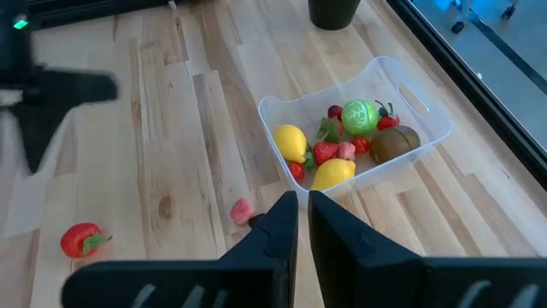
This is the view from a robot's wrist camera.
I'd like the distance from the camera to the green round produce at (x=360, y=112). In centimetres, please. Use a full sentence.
From the lens, the green round produce at (x=360, y=112) is about 36.2 cm away.
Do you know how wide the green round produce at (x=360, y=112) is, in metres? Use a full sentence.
To fit around the green round produce at (x=360, y=112), the fingers should spread 0.051 m.
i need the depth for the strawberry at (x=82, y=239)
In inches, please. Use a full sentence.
The estimated depth of the strawberry at (x=82, y=239) from the camera is 12.4 in.
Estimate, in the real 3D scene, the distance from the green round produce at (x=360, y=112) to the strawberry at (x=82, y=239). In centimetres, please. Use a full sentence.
The 3D distance between the green round produce at (x=360, y=112) and the strawberry at (x=82, y=239) comes to 36.9 cm.
